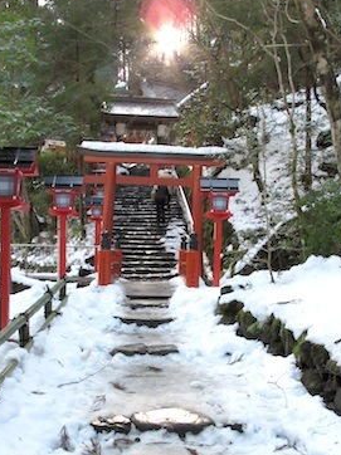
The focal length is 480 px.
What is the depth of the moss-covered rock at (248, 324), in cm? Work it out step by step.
Endpoints: (247, 311), (247, 338)
Real size ≈ 36.3 cm
Size in the image = 338 − 311 = 27 px
Distance = focal length × real size / size in the image = 480 × 36.3 / 27 = 645.3 cm
